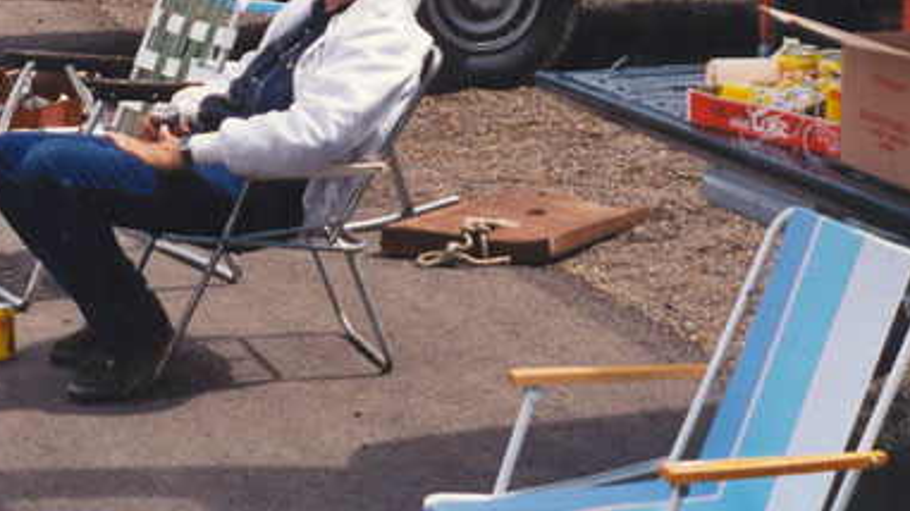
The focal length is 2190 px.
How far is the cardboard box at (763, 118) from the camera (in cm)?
460.5
